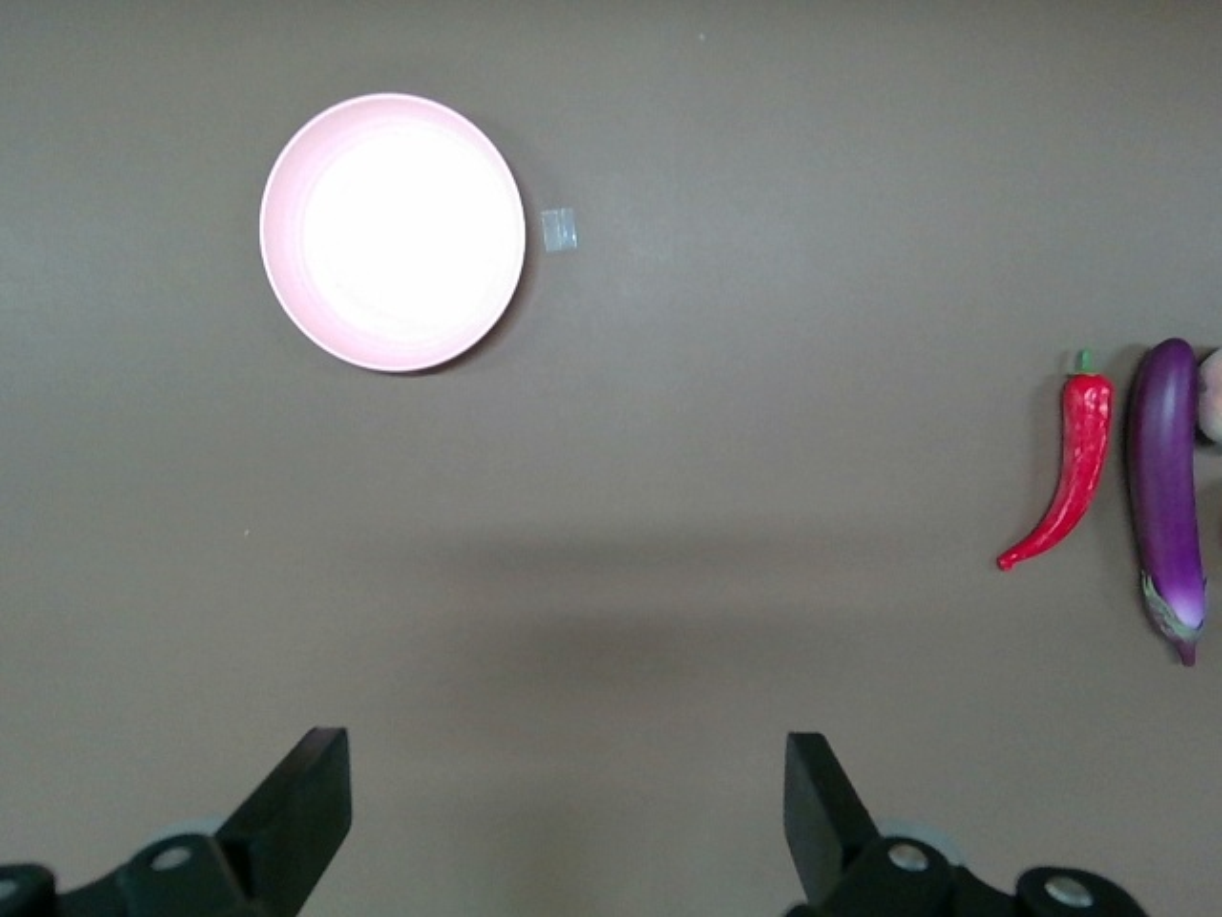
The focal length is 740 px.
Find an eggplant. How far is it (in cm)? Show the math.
Pixel: (1159, 430)
Endpoints: (1158, 345), (1171, 643)
Apparent span = sqrt((1171 - 1158)^2 + (643 - 345)^2) = 298 px
Physical span ≈ 22.8 cm
Depth = focal length * physical span / apparent span = 740 * 22.8 / 298 = 56.6 cm
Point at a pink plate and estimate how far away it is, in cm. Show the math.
Pixel: (392, 228)
Endpoints: (392, 94), (392, 369)
Apparent span = 369 - 94 = 275 px
Physical span ≈ 19.8 cm
Depth = focal length * physical span / apparent span = 740 * 19.8 / 275 = 53.3 cm
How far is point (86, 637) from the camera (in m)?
0.62
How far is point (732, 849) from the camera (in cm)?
61.6
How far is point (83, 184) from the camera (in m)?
0.57
